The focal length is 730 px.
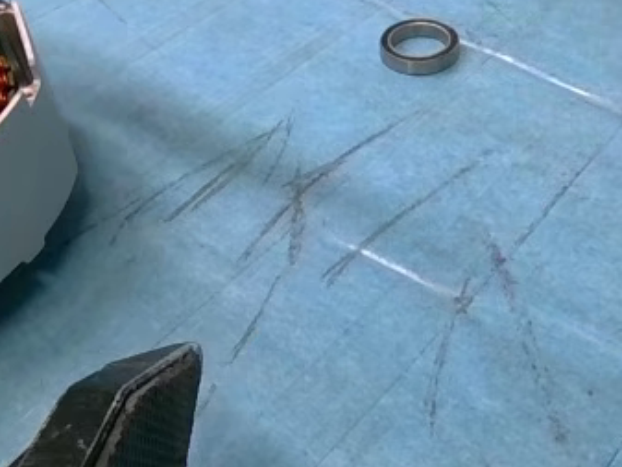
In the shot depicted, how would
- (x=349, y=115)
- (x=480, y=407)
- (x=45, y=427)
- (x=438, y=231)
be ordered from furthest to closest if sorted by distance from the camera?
(x=349, y=115) > (x=438, y=231) > (x=480, y=407) > (x=45, y=427)

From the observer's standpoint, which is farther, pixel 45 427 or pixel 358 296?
pixel 358 296

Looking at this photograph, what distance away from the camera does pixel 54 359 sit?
0.423ft

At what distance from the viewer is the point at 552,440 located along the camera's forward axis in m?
0.107

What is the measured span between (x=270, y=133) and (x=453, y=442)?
0.087 metres

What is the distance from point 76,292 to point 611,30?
5.81 inches

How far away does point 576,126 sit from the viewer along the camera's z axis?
0.161 m

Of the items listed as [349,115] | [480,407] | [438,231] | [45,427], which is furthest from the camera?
[349,115]

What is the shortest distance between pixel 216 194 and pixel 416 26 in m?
0.075

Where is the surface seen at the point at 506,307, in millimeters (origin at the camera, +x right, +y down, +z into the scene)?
(35, 13, 126)

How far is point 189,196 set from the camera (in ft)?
0.512

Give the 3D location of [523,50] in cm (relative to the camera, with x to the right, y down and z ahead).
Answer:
(5.4, -4.6, 18.5)

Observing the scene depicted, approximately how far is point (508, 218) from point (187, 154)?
0.072 meters

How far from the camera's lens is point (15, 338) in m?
0.133

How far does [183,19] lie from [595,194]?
0.408 ft

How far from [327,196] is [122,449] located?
0.088m

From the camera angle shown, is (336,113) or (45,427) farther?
(336,113)

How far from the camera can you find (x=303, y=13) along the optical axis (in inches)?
8.09

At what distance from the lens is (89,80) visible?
0.192 metres

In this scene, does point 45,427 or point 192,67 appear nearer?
point 45,427

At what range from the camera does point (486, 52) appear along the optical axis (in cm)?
18.6

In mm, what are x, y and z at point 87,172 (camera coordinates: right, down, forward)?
(-49, -13, 165)

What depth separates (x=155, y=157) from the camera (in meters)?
0.166
